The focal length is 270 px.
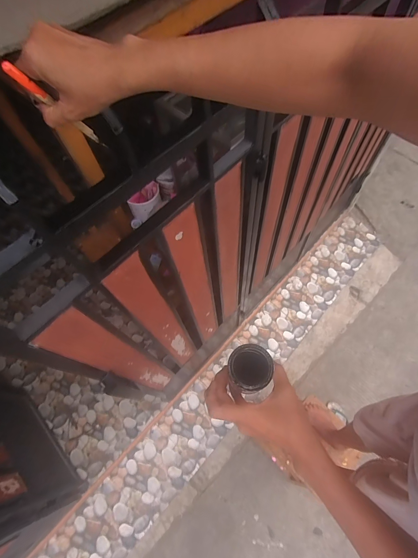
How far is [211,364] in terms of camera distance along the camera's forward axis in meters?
1.89

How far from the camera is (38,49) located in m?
0.27

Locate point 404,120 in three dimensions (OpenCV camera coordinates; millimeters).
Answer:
(178, -143, 247)

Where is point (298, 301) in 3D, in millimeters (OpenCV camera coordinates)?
(722, 187, 2100)

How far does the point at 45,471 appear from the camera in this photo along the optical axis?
1.35m

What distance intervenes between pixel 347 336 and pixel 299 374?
49.0cm

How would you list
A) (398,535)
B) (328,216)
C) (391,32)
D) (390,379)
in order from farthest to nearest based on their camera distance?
(328,216)
(390,379)
(398,535)
(391,32)

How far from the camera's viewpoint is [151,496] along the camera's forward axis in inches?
60.21

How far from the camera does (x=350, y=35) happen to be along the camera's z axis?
9.37 inches

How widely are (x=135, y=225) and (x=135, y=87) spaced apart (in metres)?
1.27

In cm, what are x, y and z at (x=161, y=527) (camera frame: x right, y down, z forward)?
(-28.5, 150.4, 152.3)

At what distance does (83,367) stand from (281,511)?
66.12 inches

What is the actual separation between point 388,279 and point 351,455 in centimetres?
165.2

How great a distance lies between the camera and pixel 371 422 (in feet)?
2.17

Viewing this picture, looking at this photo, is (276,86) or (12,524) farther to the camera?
(12,524)

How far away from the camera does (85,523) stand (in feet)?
4.74

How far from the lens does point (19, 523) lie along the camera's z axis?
3.541 ft

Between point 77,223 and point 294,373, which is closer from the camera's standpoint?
point 77,223

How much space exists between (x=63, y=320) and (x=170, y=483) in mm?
1598

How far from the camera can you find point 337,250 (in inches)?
88.87

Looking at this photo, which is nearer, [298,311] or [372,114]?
[372,114]

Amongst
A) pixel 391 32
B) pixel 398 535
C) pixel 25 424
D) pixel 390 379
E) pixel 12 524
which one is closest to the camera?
pixel 391 32

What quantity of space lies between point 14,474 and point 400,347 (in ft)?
8.14
